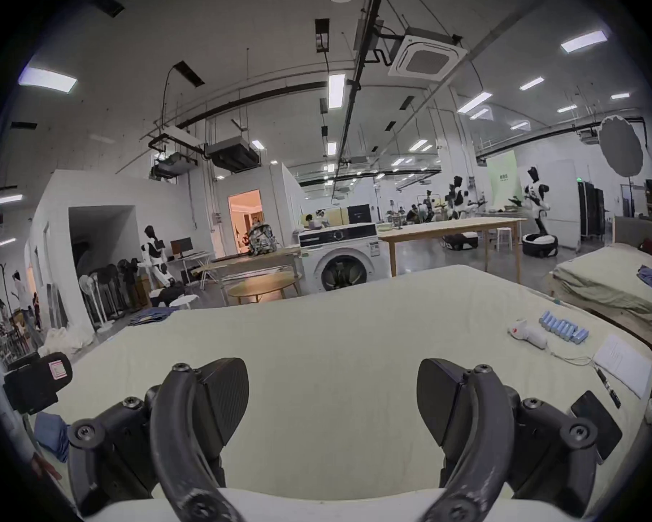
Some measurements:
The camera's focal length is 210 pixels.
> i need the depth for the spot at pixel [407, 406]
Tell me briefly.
From the lens, the spot at pixel [407, 406] is about 0.295 meters away.
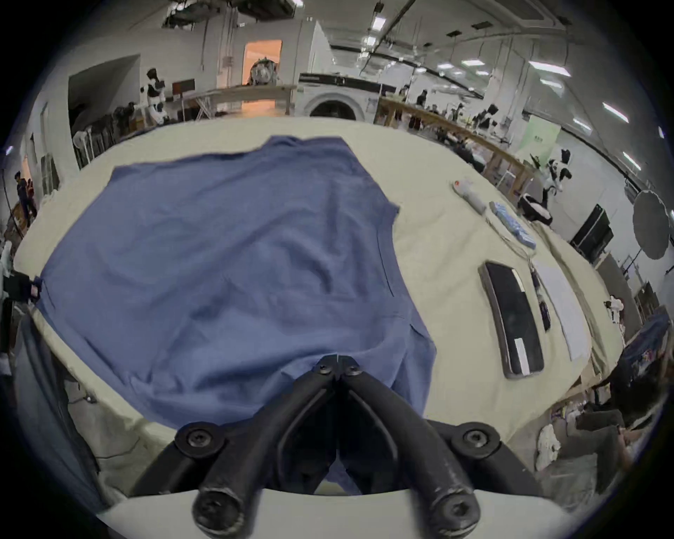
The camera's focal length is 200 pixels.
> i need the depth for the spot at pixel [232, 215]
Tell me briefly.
From the lens, the spot at pixel [232, 215] is about 0.237 meters away.
